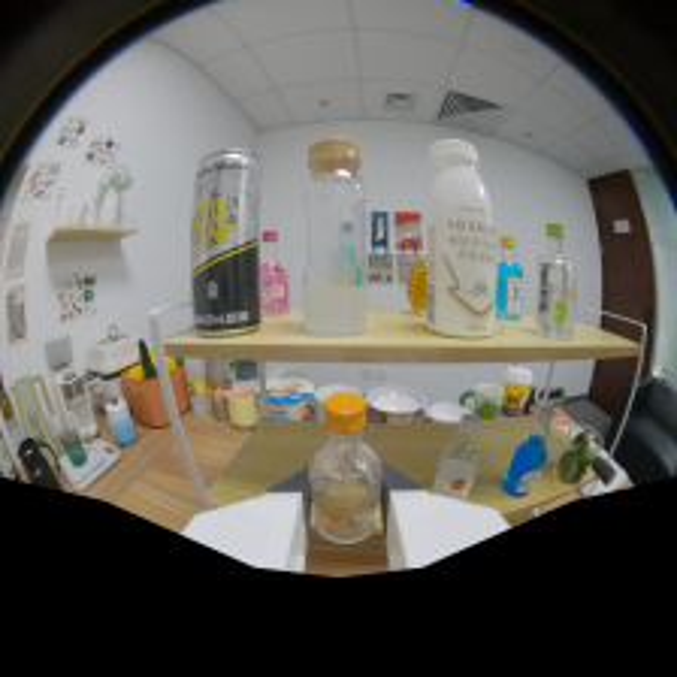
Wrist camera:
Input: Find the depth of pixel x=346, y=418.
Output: 94 millimetres.
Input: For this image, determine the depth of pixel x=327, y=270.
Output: 163 millimetres.
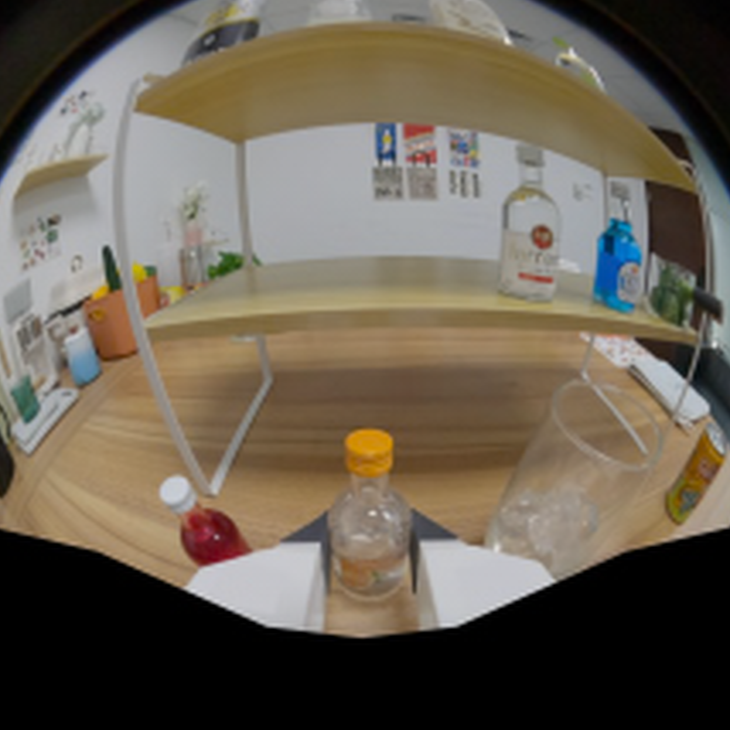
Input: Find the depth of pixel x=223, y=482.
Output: 234 millimetres.
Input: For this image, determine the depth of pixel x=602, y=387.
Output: 110 millimetres.
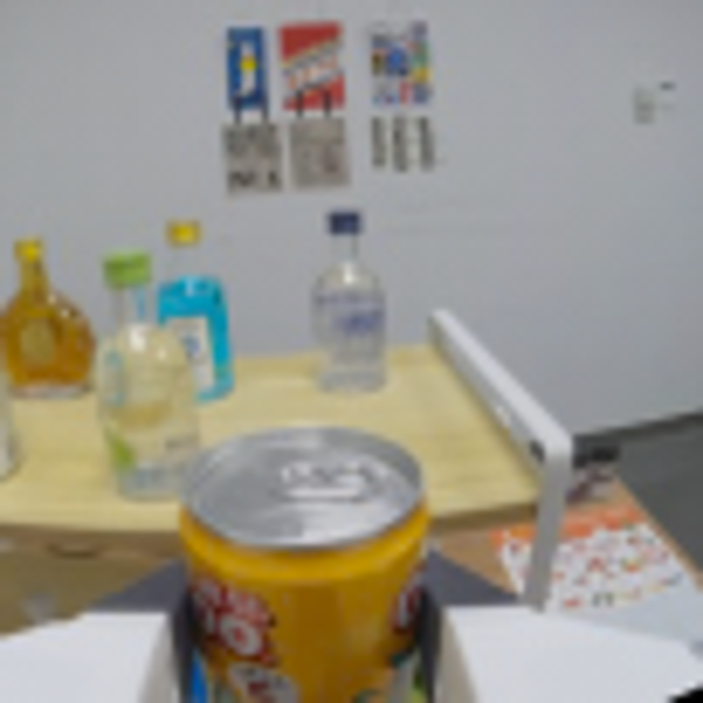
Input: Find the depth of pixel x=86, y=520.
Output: 209 millimetres.
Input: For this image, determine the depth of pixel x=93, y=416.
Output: 302 millimetres.
